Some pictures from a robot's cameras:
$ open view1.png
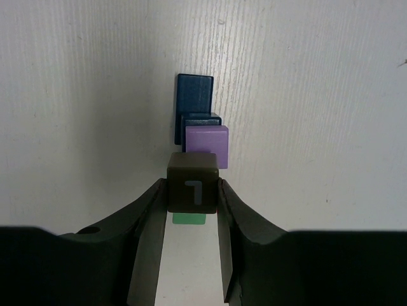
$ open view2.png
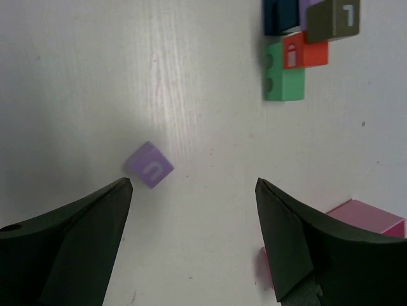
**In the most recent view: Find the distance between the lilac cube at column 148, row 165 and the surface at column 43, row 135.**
94 millimeters

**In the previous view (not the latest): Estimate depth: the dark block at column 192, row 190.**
143 millimeters

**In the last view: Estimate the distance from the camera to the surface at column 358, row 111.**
336 millimeters

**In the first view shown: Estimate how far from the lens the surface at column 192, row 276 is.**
279 millimeters

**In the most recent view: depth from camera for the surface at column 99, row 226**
104 millimeters

